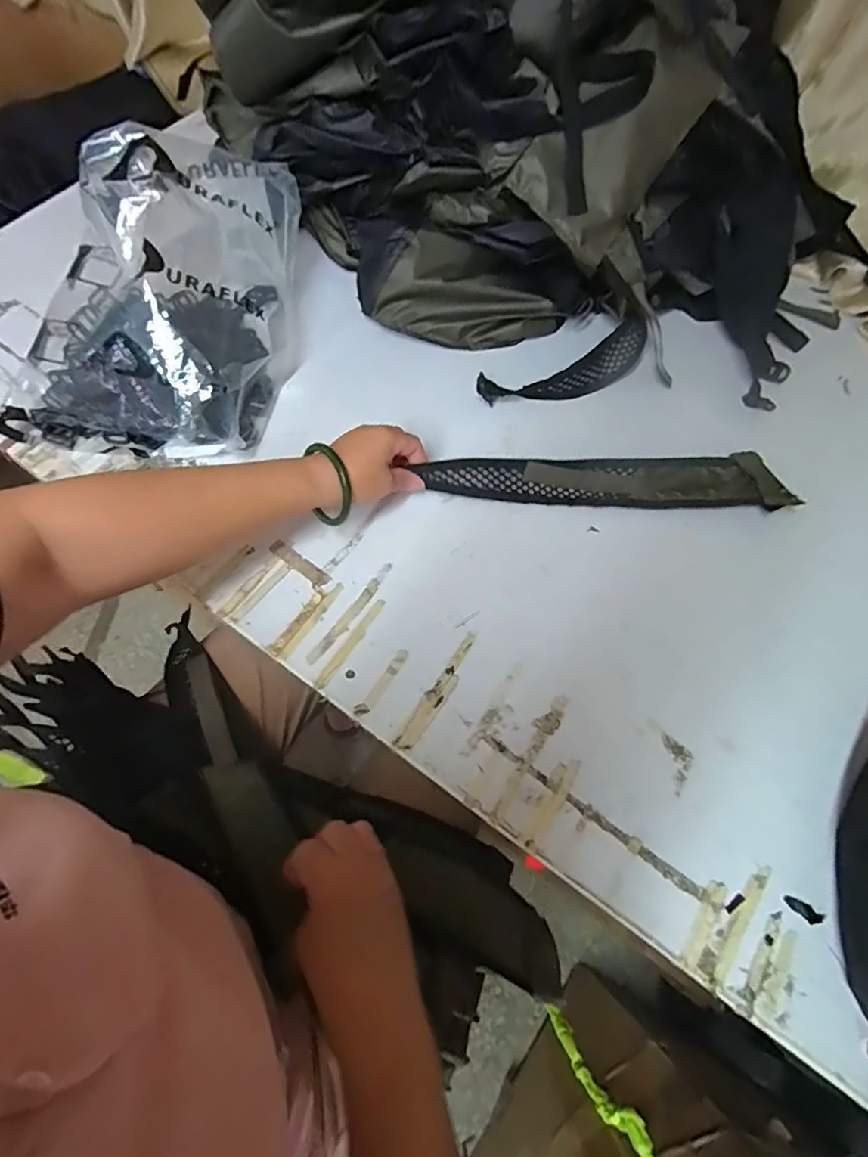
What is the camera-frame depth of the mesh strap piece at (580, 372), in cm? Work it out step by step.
Opposite edges: (483, 399), (648, 332)
Real size across the view ≈ 20.4 cm
Size in the image = √((648 − 483)² + (399 − 332)²) = 178 px
Focal length ≈ 540 px
Depth = focal length × real size ÷ size in the image = 540 × 20.4 ÷ 178 = 61.9 cm
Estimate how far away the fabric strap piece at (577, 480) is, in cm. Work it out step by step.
Opposite edges: (416, 475), (781, 482)
Real size across the view ≈ 37.8 cm
Size in the image = √((781 − 416)² + (482 − 475)²) = 365 px
Depth = focal length × real size ÷ size in the image = 540 × 37.8 ÷ 365 = 55.9 cm
